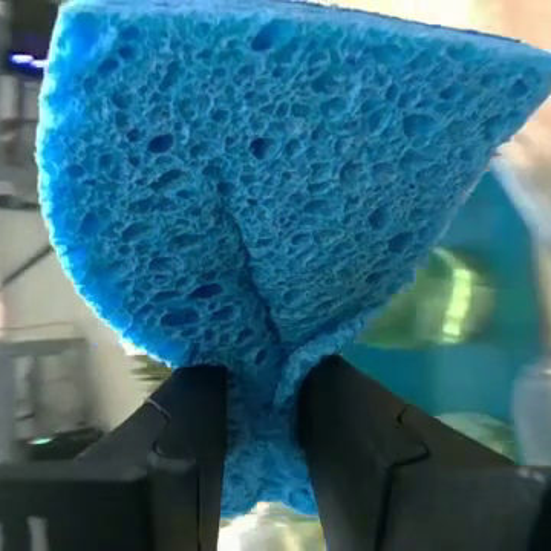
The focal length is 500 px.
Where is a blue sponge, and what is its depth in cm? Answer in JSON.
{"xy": [270, 135], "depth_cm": 6.6}
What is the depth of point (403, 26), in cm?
6.3
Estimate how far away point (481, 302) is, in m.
0.337
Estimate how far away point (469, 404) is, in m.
0.358
